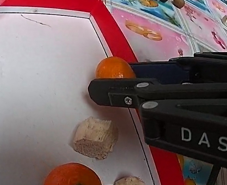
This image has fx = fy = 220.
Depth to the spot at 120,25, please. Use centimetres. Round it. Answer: roughly 26 centimetres
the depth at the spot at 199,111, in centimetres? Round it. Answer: roughly 8 centimetres
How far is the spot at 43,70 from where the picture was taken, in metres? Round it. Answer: roughly 0.17 metres
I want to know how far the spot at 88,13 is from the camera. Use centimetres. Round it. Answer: roughly 23 centimetres
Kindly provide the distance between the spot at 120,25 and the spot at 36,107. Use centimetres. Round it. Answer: roughly 16 centimetres
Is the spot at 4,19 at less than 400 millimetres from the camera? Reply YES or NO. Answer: YES
